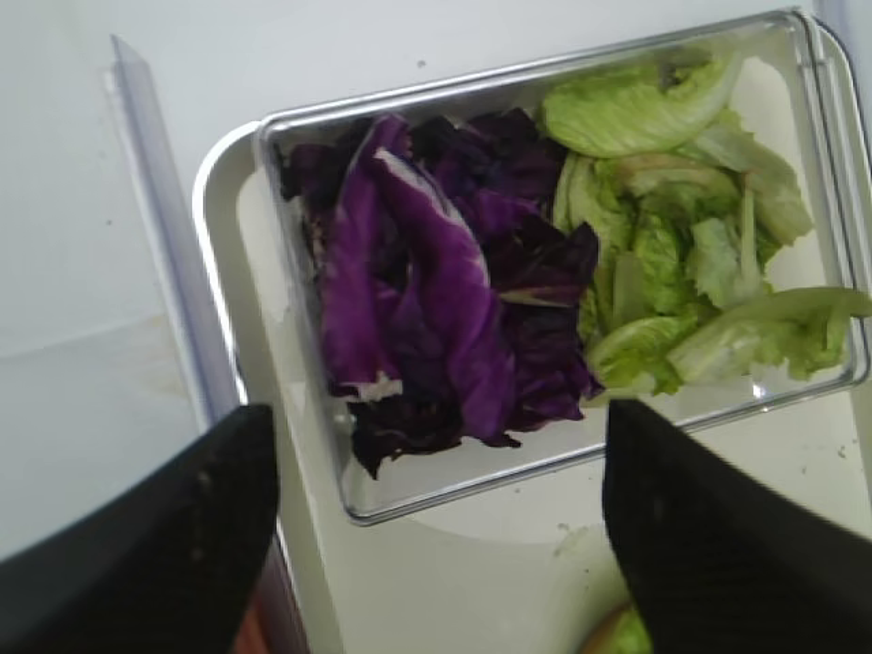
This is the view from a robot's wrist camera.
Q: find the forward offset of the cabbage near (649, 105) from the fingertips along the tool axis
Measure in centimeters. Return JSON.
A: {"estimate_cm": 15.3}
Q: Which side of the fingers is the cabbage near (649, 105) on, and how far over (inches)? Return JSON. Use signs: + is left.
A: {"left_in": -3.1}
